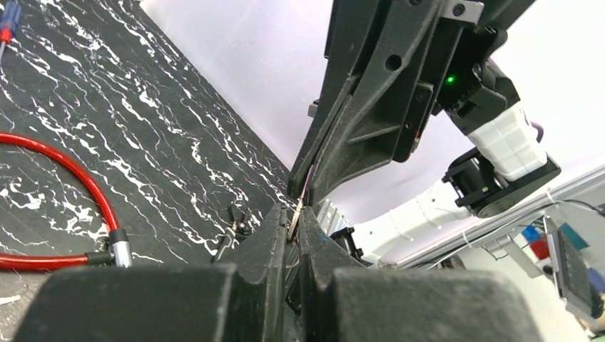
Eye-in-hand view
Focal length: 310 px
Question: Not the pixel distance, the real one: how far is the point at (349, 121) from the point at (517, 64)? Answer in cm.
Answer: Roughly 67.2 centimetres.

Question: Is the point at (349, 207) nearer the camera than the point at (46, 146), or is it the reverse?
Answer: The point at (46, 146).

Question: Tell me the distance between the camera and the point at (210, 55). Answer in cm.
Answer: Roughly 82.8 centimetres.

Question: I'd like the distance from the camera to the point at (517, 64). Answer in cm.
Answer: Roughly 62.9 centimetres.

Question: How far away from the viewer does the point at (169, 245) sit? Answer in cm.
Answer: Roughly 46.4 centimetres.

